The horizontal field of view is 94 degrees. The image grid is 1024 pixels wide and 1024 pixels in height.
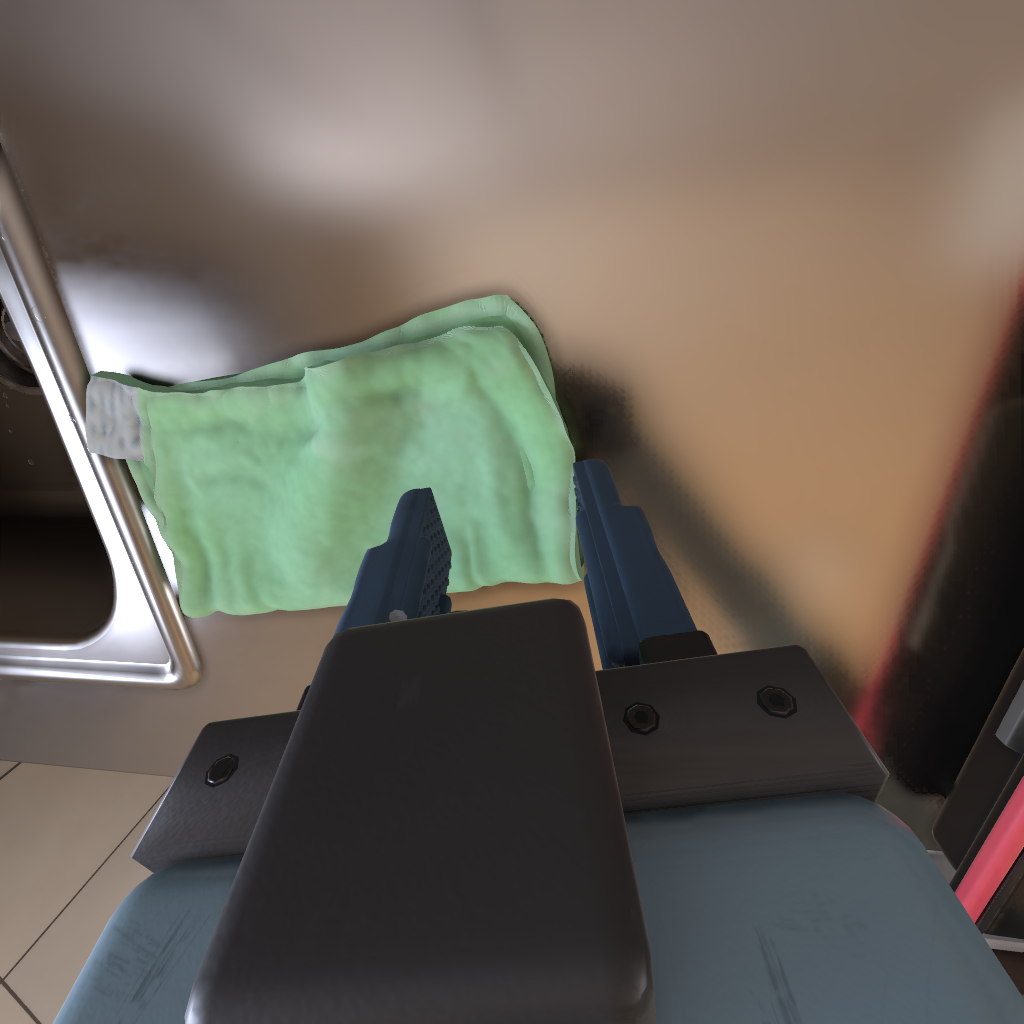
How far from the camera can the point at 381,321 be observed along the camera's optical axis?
0.635 feet

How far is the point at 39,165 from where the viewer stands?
0.616ft

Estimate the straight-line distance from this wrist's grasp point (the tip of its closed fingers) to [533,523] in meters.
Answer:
0.050

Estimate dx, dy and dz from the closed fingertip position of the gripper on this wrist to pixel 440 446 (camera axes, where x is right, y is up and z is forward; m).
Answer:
(-0.029, 0.027, 0.042)

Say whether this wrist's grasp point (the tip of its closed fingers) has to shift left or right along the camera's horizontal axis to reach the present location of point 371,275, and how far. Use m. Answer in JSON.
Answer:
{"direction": "left", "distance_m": 0.054}

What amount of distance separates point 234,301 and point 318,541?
106 mm

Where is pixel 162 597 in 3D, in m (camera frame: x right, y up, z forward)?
(-0.193, -0.047, 0.263)

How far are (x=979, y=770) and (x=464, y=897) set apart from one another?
0.297 m

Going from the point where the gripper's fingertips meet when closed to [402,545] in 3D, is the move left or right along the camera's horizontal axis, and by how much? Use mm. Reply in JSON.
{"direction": "left", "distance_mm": 28}

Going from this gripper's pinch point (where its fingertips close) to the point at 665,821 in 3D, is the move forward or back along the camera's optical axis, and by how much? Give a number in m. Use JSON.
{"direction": "back", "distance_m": 0.104}

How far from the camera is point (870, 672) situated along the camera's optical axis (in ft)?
0.743

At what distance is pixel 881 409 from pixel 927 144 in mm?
84

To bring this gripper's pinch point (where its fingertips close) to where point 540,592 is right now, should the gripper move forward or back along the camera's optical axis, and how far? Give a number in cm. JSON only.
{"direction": "forward", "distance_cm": 7.6}

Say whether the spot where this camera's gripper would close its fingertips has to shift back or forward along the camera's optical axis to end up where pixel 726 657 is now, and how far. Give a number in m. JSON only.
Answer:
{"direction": "back", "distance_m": 0.088}

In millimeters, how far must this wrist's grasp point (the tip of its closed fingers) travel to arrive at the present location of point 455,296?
91

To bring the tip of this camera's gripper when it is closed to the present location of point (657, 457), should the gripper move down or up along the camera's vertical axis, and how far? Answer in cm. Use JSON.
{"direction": "up", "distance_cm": 2.2}

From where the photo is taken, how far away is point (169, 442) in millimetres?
218

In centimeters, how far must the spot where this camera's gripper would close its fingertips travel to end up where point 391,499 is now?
7.6

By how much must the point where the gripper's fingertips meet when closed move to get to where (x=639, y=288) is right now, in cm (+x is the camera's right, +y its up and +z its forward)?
(4.8, 8.2, 1.8)

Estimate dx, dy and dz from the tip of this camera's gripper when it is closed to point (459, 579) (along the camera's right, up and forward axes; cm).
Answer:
(-2.3, -3.1, 5.8)
